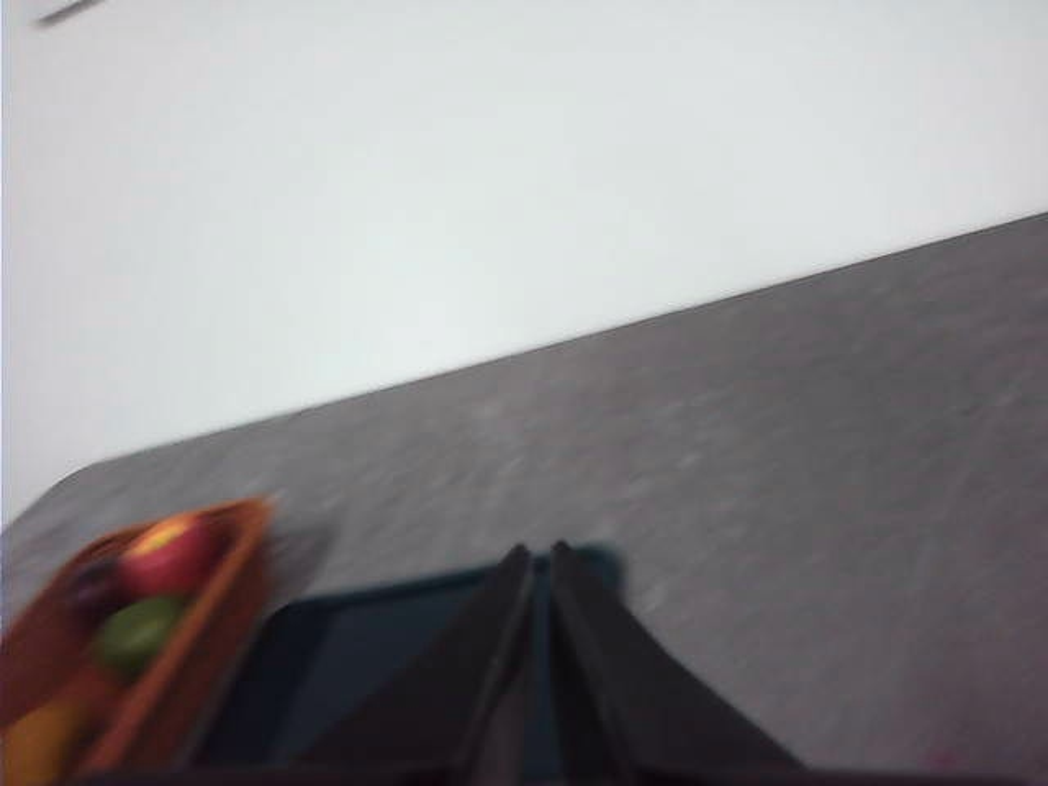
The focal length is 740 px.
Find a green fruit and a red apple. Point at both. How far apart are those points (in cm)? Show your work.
Green fruit: at (128, 639), depth ≈ 49.3 cm
Red apple: at (169, 560), depth ≈ 53.1 cm
Difference in the image plane ≈ 4.4 cm
Depth difference = 53.1 - 49.3 = 3.8 cm
Total distance = sqrt(difference in the image plane^2 + depth difference^2) = sqrt(4.4^2 + 3.8^2) = 5.8 cm
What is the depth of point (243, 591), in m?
0.536
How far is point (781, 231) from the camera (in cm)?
71.5
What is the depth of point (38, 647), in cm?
54.9
